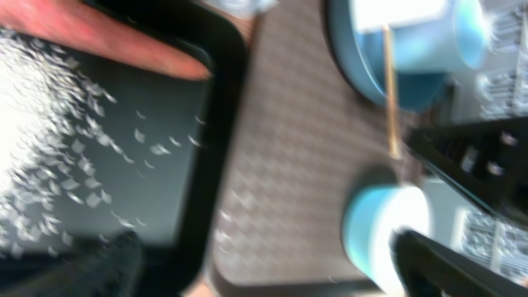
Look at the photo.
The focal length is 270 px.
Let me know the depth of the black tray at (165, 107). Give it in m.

roughly 0.191m

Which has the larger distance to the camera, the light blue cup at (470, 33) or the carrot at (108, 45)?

the light blue cup

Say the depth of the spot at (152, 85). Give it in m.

roughly 0.186m

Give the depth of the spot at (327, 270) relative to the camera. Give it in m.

roughly 0.295m

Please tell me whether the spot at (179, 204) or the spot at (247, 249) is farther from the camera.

the spot at (247, 249)

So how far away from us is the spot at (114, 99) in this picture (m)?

roughly 0.173m

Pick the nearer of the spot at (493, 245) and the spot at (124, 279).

the spot at (124, 279)

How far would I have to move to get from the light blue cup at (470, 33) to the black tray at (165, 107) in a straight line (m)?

roughly 0.329m

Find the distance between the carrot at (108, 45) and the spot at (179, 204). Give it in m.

roughly 0.115m

